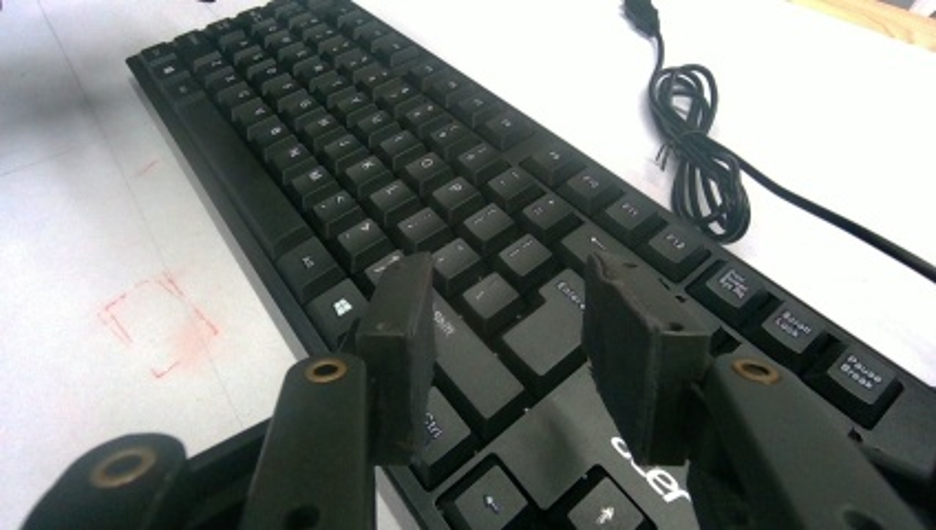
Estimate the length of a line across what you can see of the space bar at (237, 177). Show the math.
Real size ≈ 1.6 cm
Opposite edges: (224, 187), (256, 164)
Size in pixels = sqrt((256 - 224)^2 + (187 - 164)^2) = 39 px
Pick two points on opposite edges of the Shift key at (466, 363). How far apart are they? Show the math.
Real size ≈ 1.7 cm
Opposite edges: (441, 387), (485, 347)
Size in pixels = sqrt((485 - 441)^2 + (387 - 347)^2) = 59 px
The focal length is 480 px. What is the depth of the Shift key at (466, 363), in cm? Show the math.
Depth = focal length * real size / size in pixels = 480 * 1.7 / 59 = 13.8 cm
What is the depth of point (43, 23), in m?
0.32
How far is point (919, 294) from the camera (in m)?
0.17
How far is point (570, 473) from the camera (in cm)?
12.1
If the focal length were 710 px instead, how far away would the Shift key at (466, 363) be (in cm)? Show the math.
Depth = focal length * real size / size in pixels = 710 * 1.7 / 59 = 20.5 cm
